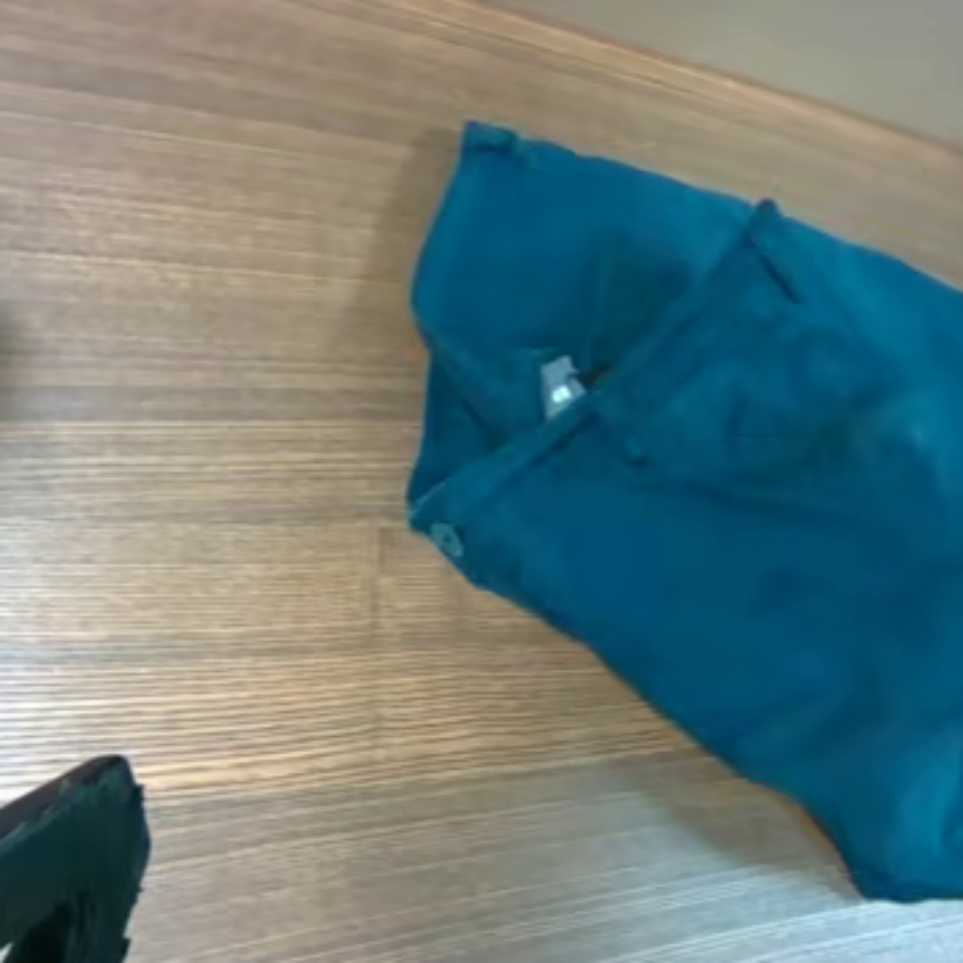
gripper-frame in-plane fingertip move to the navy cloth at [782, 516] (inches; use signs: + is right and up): 3.9, -5.0
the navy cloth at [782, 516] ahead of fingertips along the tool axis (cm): 30.8
